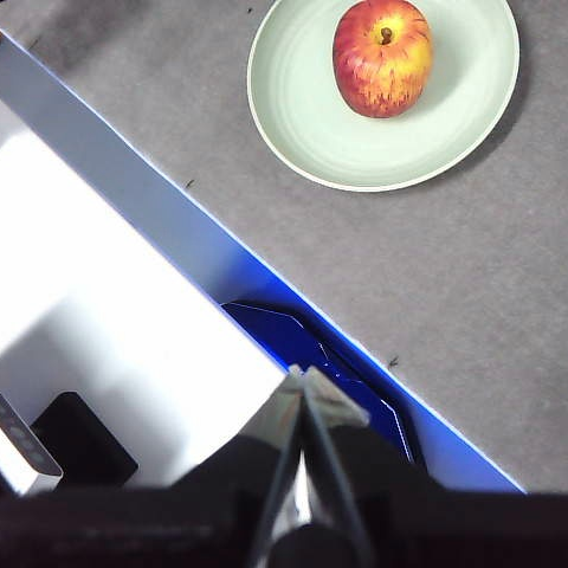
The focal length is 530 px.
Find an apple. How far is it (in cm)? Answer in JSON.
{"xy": [383, 55], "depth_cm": 35.3}
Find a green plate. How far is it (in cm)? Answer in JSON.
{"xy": [318, 129], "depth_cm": 42.6}
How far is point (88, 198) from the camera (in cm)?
46.4
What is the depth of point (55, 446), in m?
0.42
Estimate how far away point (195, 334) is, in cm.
41.8
